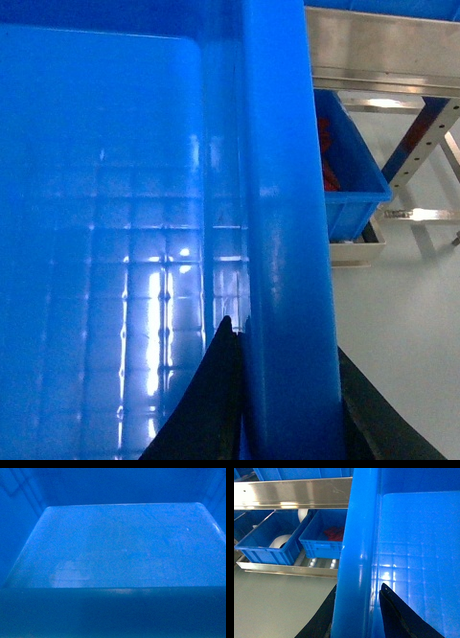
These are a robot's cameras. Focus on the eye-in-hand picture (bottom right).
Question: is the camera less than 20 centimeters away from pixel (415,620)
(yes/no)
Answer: yes

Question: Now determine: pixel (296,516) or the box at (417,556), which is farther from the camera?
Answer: pixel (296,516)

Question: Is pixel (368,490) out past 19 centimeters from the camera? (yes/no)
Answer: no

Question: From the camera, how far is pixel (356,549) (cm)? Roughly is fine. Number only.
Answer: 7

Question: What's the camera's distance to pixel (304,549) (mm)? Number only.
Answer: 935

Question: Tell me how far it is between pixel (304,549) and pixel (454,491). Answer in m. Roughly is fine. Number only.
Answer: 0.84

